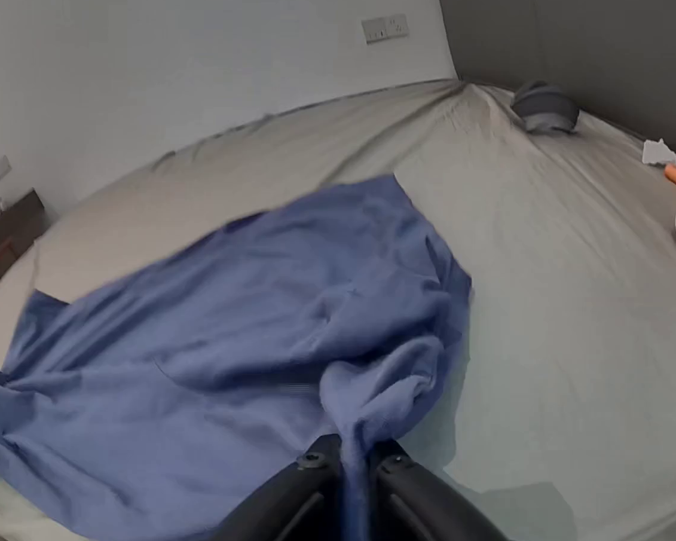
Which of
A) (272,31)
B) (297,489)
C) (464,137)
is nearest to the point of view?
(297,489)

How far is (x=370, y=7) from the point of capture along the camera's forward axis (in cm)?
108.7

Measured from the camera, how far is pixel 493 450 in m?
0.14

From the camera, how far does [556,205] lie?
0.962 feet

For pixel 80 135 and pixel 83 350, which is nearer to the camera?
pixel 83 350

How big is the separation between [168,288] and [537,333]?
33.0 centimetres

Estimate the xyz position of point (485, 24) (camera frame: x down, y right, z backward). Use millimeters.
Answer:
(-728, 413, -764)

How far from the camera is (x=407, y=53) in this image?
1.20 metres

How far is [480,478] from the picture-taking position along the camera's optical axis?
13.4 cm

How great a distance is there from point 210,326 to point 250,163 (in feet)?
1.87

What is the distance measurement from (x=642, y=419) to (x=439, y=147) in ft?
1.54

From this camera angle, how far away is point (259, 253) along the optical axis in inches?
12.83

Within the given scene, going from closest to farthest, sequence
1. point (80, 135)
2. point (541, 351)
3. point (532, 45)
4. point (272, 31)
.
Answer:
point (541, 351) < point (532, 45) < point (272, 31) < point (80, 135)

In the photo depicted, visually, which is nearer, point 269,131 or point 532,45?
point 532,45

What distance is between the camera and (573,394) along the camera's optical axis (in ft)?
0.49

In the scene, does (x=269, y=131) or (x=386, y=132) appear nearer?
(x=386, y=132)

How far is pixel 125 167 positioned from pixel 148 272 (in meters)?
1.43

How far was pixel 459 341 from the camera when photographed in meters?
0.20

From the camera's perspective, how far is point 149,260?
0.46 m

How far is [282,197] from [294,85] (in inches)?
40.68

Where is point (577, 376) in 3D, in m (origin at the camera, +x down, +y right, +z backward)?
(0.059, 0.138, -0.157)

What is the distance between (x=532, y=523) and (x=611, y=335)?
0.431 feet

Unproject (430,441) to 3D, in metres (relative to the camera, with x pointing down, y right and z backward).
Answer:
(0.090, 0.049, -0.159)
